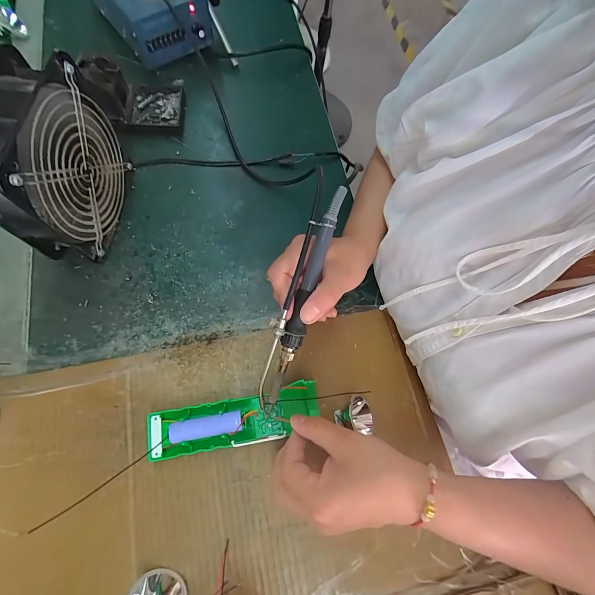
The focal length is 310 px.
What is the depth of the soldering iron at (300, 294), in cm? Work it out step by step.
Edge pixels: (338, 187), (266, 409)
Actual span parallel to the image plane ≈ 20.0 cm
Span in the image = sqrt((338 - 266)^2 + (409 - 187)^2) = 233 px
Depth = focal length * actual span / span in the image = 310 * 20.0 / 233 = 26.6 cm
